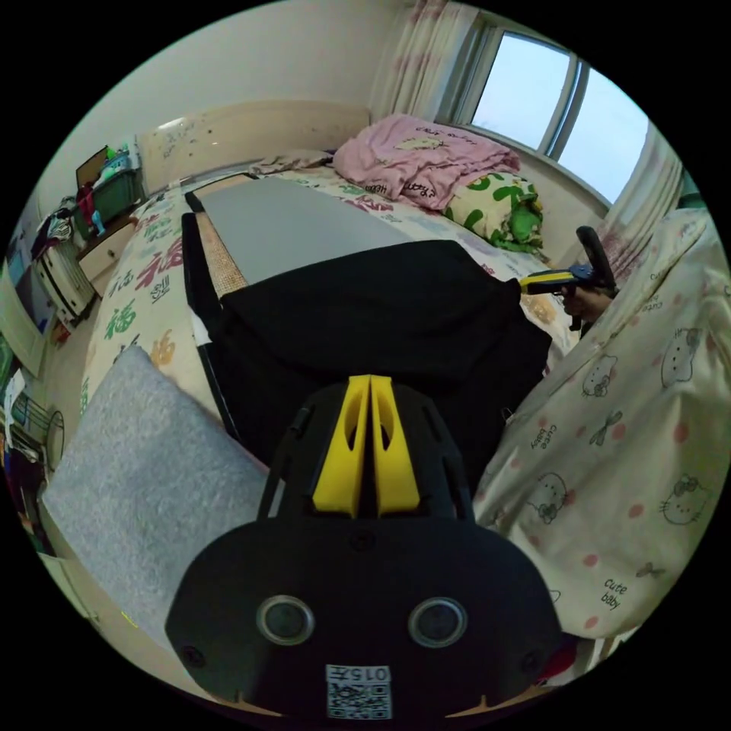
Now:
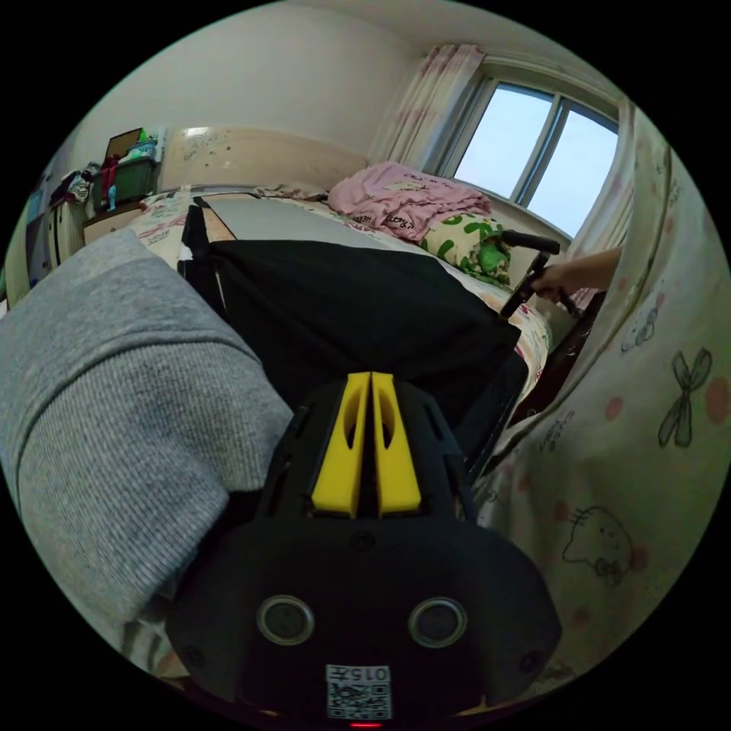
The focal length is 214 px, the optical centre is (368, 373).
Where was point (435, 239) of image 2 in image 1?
[461, 208]
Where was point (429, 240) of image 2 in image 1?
[455, 208]
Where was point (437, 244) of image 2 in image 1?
[464, 213]
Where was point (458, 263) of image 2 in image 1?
[489, 235]
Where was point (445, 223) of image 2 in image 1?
[471, 188]
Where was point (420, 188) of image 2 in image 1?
[438, 145]
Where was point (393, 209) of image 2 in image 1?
[410, 175]
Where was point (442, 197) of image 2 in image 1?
[465, 156]
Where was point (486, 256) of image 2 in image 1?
[518, 224]
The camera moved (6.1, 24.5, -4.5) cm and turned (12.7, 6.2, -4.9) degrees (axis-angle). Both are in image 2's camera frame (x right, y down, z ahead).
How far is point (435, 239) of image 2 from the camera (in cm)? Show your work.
Match in image 1: (461, 208)
Lens distortion: too large to triangulate
Depth: about 135.7 cm
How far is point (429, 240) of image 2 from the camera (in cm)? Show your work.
Match in image 1: (455, 208)
Lens distortion: too large to triangulate
Depth: about 138.4 cm
